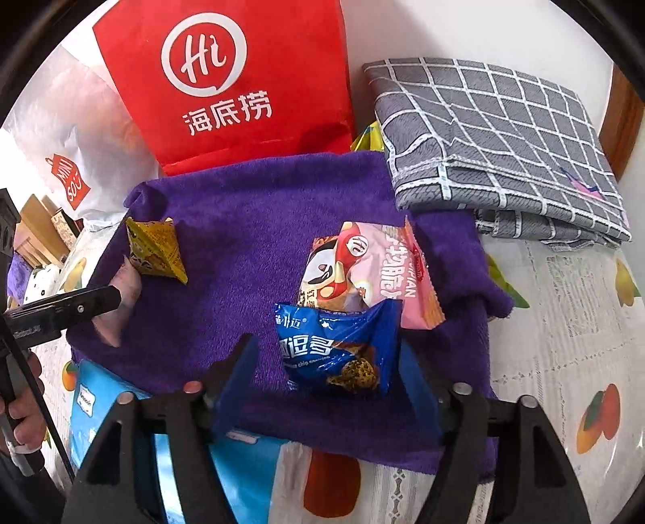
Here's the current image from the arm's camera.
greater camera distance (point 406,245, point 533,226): Point 533,226
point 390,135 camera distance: 0.174 metres
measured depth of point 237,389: 0.083 metres
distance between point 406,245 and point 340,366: 0.069 metres
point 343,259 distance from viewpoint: 0.124 metres
